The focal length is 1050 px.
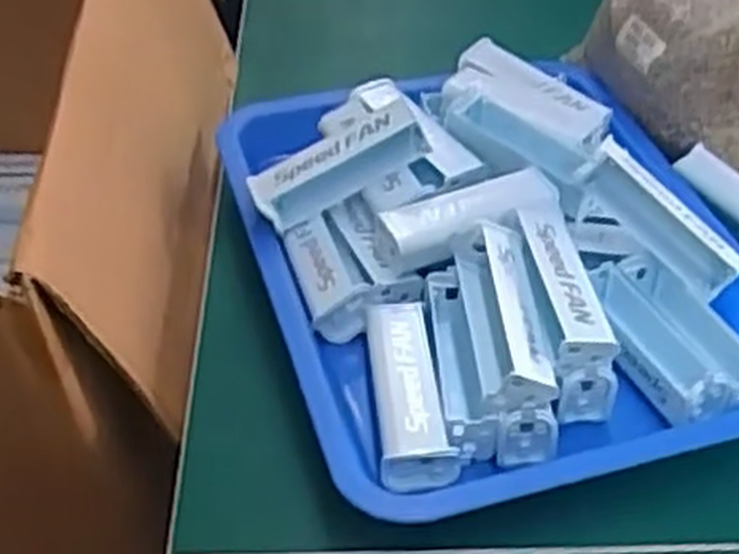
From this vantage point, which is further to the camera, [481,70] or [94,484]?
[481,70]

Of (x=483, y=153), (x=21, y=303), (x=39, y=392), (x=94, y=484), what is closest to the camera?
(x=21, y=303)

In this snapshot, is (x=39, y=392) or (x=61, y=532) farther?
(x=61, y=532)

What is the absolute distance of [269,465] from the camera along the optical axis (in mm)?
534

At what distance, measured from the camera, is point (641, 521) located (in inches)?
18.84

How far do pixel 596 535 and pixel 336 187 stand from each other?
234 millimetres

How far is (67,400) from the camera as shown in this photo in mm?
494

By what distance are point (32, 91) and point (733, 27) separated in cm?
52.7

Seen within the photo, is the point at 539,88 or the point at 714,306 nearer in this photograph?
the point at 714,306

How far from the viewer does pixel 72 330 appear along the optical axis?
0.470m

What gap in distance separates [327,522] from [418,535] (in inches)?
1.67

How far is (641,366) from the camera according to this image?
20.86 inches

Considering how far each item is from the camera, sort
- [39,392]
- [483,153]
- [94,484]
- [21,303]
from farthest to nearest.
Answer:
[483,153] → [94,484] → [39,392] → [21,303]

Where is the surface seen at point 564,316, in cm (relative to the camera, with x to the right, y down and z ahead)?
(9.5, 1.9, 50.6)

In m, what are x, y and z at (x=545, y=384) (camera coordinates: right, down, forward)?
(0.082, 0.050, 0.482)

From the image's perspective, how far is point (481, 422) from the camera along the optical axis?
1.613ft

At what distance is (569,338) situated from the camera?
49.5cm

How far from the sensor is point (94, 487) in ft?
1.766

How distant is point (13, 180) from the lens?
0.869 m

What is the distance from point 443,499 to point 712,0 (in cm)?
37.1

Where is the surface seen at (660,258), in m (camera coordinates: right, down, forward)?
(0.161, -0.010, 0.574)

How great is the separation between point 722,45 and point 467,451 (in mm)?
310

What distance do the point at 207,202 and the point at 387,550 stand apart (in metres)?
0.270
